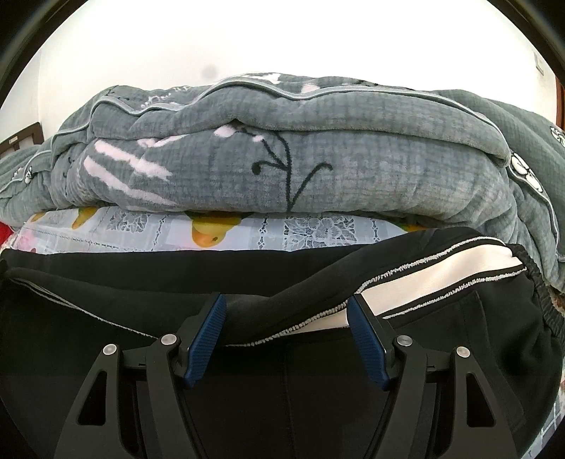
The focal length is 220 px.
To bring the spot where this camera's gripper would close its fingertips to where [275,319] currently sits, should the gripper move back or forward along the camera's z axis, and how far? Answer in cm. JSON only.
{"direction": "back", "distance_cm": 1.9}

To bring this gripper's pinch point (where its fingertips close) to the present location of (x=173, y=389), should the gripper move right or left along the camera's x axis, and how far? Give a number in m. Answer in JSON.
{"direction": "left", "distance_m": 0.033}

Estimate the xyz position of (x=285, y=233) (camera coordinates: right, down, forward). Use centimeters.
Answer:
(-0.1, -0.7, 22.7)

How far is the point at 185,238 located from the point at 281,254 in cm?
10.7

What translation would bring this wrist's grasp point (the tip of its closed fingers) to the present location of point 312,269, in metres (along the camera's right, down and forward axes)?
(0.020, -0.013, 0.050)

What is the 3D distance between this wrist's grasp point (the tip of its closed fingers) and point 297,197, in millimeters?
100

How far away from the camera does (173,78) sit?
0.388m

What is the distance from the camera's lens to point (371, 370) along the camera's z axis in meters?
0.068

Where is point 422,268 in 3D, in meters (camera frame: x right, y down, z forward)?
(0.083, 0.017, 0.115)

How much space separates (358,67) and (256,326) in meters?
0.527

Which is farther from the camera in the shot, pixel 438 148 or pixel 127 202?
pixel 127 202

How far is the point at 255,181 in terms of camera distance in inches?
7.35

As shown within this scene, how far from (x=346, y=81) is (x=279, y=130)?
0.099 m

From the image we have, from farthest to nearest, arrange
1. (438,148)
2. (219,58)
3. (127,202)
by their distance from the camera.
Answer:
(219,58) → (127,202) → (438,148)

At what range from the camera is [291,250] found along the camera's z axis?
20.0 centimetres

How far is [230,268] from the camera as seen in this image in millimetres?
183

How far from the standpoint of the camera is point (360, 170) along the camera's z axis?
0.578 feet

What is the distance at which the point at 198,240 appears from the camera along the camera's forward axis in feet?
0.712

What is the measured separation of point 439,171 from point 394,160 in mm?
51

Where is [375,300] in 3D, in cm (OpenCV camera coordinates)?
(5.2, 3.5, 11.7)

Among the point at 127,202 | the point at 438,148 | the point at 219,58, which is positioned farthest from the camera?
the point at 219,58

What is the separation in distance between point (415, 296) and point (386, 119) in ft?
0.476

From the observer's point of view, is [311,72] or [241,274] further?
[311,72]

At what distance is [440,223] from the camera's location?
0.699 ft

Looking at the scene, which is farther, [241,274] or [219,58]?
[219,58]

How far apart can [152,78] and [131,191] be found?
18.60 inches

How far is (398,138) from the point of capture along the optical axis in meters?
0.162
